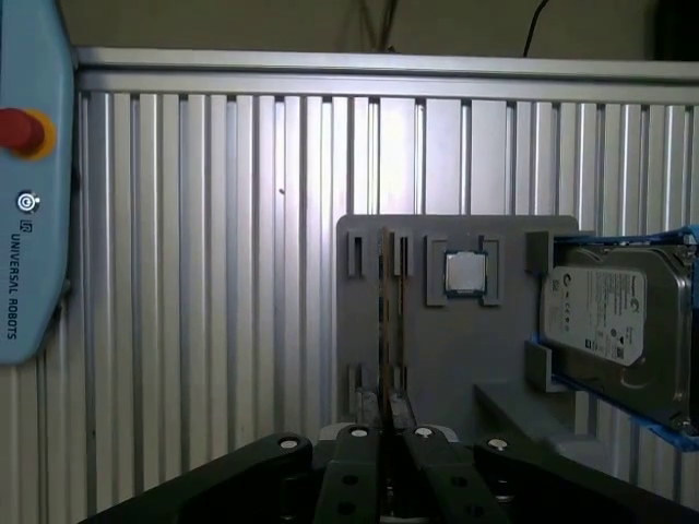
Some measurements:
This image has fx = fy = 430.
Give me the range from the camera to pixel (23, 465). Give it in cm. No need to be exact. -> 36 cm or so.
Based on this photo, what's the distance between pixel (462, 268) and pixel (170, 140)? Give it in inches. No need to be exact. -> Estimated: 10 in.
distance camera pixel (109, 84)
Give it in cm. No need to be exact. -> It's about 35 cm away.
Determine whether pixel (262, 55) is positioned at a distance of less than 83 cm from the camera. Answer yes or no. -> yes
